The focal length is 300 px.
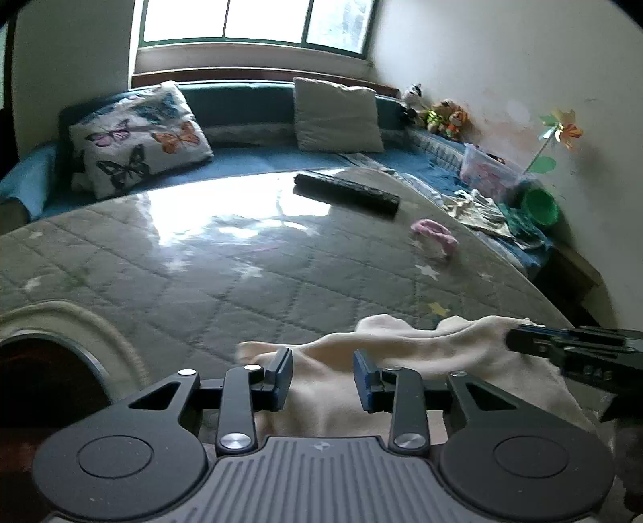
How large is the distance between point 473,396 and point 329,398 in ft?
0.331

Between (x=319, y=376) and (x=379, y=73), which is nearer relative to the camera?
(x=319, y=376)

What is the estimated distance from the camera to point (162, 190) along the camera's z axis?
0.379 m

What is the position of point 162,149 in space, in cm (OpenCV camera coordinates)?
(-71.4, -59.4, 108.3)

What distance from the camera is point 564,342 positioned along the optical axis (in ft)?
0.528

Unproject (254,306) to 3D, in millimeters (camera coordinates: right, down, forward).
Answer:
(-60, 19, 252)

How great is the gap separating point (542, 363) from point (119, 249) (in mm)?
441

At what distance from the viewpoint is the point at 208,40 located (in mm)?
1641

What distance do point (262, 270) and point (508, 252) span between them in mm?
1216

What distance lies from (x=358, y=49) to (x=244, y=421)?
3190 mm

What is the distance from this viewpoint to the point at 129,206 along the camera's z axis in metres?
0.337

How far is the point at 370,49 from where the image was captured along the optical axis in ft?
7.335

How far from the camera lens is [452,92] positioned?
5.651 feet

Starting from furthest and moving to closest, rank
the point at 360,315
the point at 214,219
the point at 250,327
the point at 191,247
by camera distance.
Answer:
1. the point at 214,219
2. the point at 191,247
3. the point at 360,315
4. the point at 250,327

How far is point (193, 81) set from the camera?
1.525 metres

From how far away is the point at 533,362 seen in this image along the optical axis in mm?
215

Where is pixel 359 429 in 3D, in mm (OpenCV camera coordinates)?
(20, 84, 159)

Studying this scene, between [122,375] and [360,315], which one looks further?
[360,315]

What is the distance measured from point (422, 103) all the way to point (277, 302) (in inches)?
93.98

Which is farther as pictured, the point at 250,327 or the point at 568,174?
the point at 568,174

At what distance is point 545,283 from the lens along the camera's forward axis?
1.363m

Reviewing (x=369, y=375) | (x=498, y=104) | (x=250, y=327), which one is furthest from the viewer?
(x=498, y=104)

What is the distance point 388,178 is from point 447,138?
168.4 centimetres
